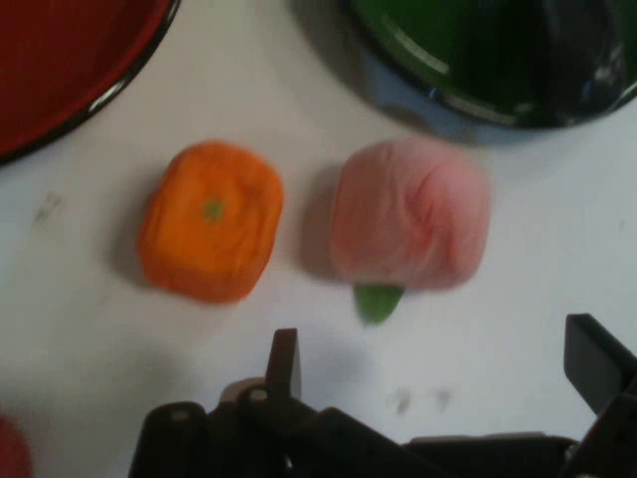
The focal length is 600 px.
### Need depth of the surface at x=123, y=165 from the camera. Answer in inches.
10.6in from the camera.

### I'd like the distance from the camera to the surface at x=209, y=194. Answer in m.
The camera is 0.231m from the surface at x=209, y=194.

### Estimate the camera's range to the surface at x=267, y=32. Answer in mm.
Somewhere near 303mm.

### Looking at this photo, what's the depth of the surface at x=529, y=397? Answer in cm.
30.4cm from the camera.

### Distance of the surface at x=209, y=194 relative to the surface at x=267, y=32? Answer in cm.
I'd say 11.3cm.

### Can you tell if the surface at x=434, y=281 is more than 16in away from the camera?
no

